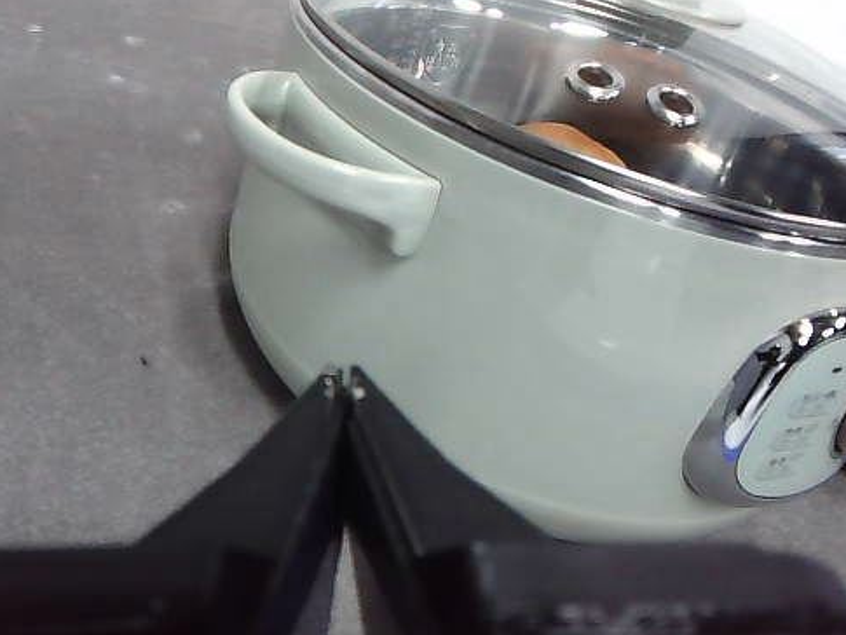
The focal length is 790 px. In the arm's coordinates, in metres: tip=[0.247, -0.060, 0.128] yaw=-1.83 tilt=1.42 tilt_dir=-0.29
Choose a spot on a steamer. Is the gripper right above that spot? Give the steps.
Steamer: pixel (503, 337)
Going straight down, the gripper lands: below the image
Error right in the image ≈ 0.056 m
Error up in the image ≈ 0.082 m
Image right, in the arm's axes = (cos(yaw), sin(yaw)) = (cos(-1.83), sin(-1.83)) = (-0.256, -0.967)
Image up, in the arm's axes = (-sin(yaw), cos(yaw)) = (0.967, -0.256)
Move = error right × image right + error up × image up = 0.056 × (-0.256, -0.967) + 0.082 × (0.967, -0.256) = (0.065, -0.075) m
Goal = tip + move = (0.247, -0.060) + (0.065, -0.075) = (0.312, -0.135) m
Distance to move = √(0.065² + (-0.075)²) = 0.099 m
Lined up (within 0.02 m)? 0.099 ≥ 0.02, so no
